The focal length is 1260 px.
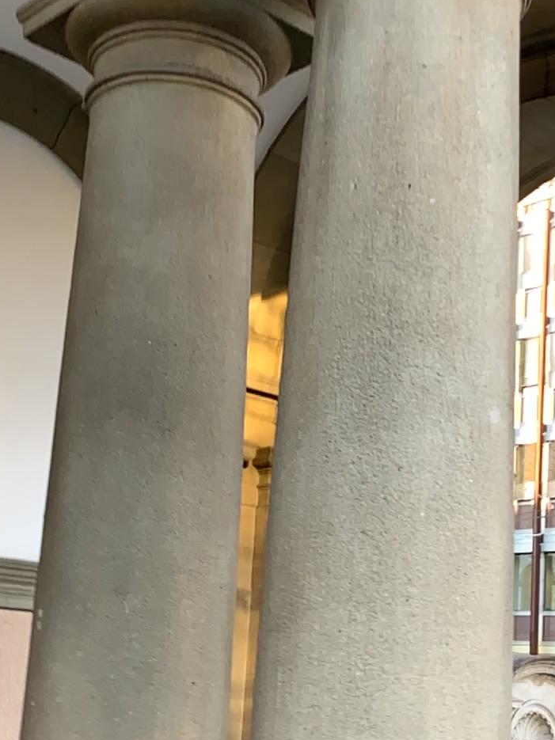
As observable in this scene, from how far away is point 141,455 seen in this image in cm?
240

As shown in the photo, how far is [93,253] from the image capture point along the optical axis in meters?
2.52

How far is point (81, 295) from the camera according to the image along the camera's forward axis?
8.24ft

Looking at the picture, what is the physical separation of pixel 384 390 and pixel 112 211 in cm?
87

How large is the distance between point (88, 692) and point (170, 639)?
7.2 inches

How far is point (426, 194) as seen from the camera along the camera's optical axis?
6.53ft

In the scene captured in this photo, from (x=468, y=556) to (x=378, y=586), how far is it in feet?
0.46

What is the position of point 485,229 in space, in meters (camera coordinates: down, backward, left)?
(-0.22, -2.02, -0.33)

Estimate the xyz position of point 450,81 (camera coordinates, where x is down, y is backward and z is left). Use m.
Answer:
(-0.46, -2.05, -0.27)

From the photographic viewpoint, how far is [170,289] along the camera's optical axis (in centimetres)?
250

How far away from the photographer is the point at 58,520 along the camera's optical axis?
2.38 metres

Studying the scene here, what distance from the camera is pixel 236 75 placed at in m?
2.63

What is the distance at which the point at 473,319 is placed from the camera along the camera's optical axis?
194cm

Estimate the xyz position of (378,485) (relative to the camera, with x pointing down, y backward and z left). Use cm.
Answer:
(17, -187, -15)

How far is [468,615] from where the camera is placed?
1.82 metres
